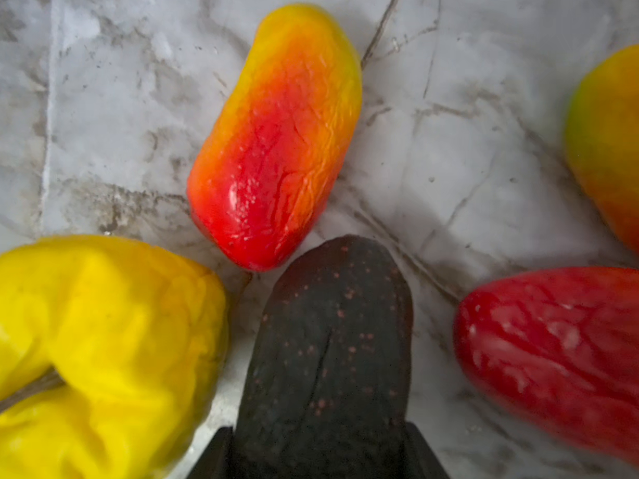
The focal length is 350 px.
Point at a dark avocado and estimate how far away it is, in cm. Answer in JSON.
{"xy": [314, 463], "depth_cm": 7.3}
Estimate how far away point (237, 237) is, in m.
0.099
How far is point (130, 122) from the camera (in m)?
0.142
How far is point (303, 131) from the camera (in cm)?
9.6
